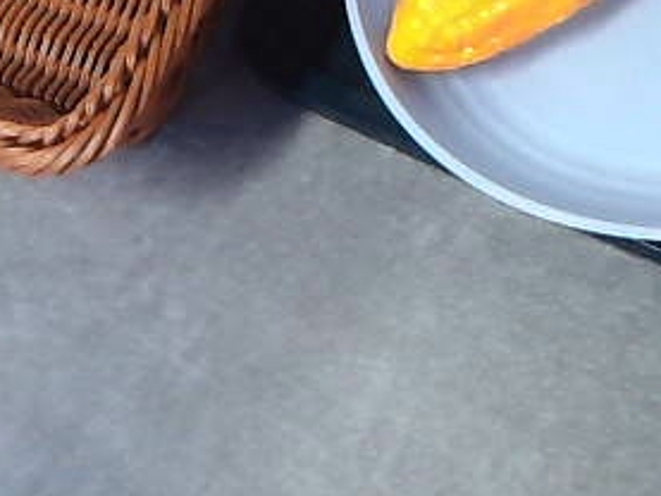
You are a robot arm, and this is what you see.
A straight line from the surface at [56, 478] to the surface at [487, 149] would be 16.3cm long.
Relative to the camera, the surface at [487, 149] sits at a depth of 30.1cm.
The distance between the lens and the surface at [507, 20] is 29.5cm.
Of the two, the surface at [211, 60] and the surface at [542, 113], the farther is the surface at [211, 60].
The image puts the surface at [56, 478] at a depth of 32.6cm.
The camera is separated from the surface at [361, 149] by 33.3cm.
